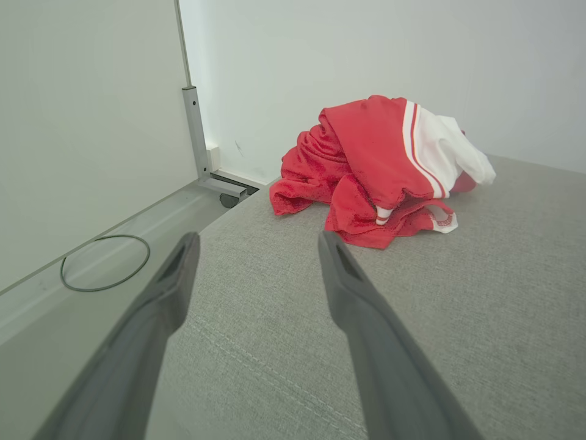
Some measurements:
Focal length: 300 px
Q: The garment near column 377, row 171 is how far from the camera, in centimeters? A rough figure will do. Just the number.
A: 30
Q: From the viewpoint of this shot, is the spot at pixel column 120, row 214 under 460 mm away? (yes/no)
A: No
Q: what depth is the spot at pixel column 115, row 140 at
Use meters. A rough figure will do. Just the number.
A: 0.68
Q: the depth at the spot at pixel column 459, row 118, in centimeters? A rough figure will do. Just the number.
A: 65
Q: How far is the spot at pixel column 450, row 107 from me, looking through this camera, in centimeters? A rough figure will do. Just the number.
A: 65
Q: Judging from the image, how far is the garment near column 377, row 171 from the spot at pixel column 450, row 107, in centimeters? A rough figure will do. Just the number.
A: 46
